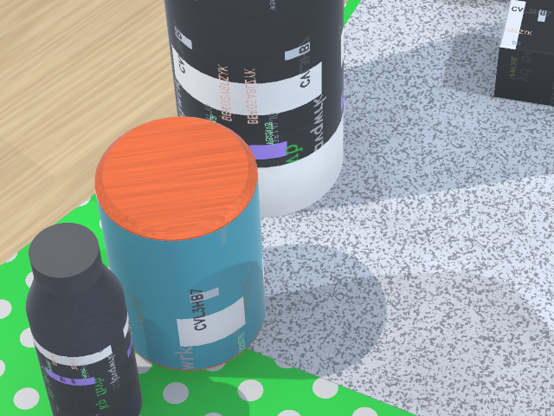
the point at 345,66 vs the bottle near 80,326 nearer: the bottle near 80,326
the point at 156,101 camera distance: 218.9 cm
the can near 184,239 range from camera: 68.1 cm
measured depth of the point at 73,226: 67.0 cm
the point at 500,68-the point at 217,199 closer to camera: the point at 217,199
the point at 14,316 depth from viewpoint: 78.8 cm
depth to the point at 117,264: 71.7 cm
